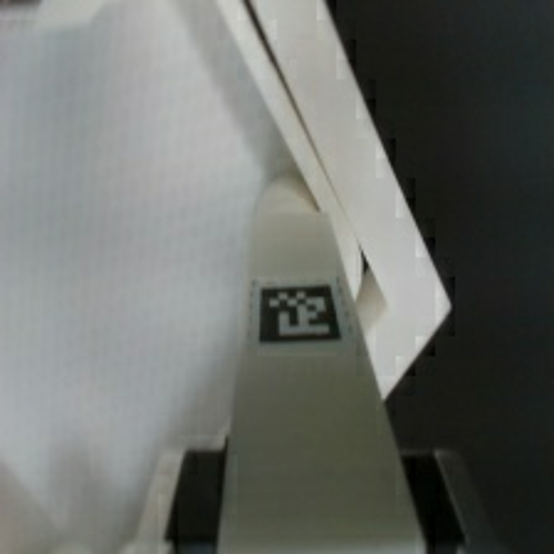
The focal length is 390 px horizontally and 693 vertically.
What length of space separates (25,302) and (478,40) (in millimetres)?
220

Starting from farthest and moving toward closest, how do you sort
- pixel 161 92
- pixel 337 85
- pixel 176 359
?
1. pixel 176 359
2. pixel 161 92
3. pixel 337 85

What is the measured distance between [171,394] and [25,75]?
0.103 meters

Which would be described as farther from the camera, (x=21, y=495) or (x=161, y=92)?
(x=21, y=495)

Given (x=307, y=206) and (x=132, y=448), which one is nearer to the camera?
(x=307, y=206)

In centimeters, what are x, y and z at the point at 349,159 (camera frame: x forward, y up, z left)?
(15.4, 2.5, -2.7)

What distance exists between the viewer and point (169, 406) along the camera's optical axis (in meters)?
0.201

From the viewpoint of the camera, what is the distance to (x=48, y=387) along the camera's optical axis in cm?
19.6

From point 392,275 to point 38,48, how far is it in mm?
158

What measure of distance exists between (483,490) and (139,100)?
217 millimetres

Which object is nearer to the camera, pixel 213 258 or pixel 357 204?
pixel 357 204

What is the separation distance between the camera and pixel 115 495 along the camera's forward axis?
0.689ft

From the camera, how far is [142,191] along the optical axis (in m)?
0.179

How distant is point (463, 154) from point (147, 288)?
0.155 meters

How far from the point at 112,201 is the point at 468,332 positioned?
180mm

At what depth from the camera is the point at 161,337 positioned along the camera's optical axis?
7.62 inches

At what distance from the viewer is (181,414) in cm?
20.2

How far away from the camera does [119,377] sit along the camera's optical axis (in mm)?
197

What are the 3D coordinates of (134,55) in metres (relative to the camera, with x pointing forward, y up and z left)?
(0.167, 0.052, 0.062)

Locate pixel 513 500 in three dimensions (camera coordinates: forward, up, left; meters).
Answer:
(0.227, -0.074, -0.134)

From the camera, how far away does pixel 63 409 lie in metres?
0.199

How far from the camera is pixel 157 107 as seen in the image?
0.564 feet

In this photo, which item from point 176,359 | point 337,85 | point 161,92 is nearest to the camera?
point 337,85
